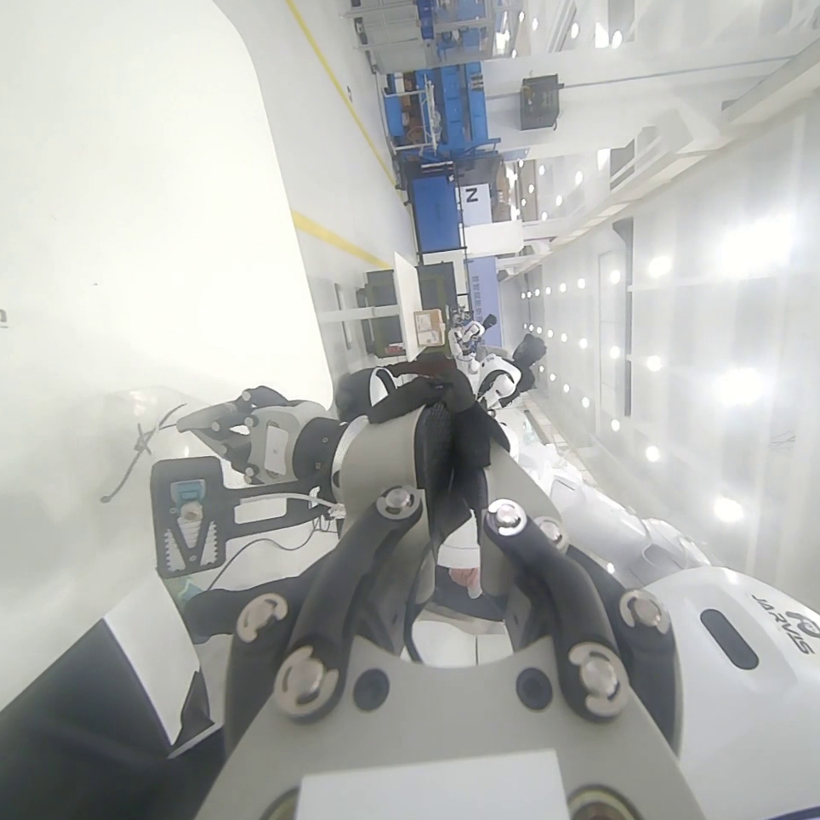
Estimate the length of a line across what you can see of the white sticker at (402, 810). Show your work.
Physical size ≈ 3.5 cm
Edge pixels: (297, 810), (567, 810)
Size in pixels = 567 − 297 = 270 px
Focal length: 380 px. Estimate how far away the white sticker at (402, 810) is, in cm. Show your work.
Distance = focal length × physical size ÷ size in pixels = 380 × 3.5 ÷ 270 = 4.9 cm
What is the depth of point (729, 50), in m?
4.037
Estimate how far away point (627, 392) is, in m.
6.117
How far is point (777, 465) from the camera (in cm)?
397.1
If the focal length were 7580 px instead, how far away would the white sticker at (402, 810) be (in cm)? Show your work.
Distance = focal length × physical size ÷ size in pixels = 7580 × 3.5 ÷ 270 = 98.3 cm
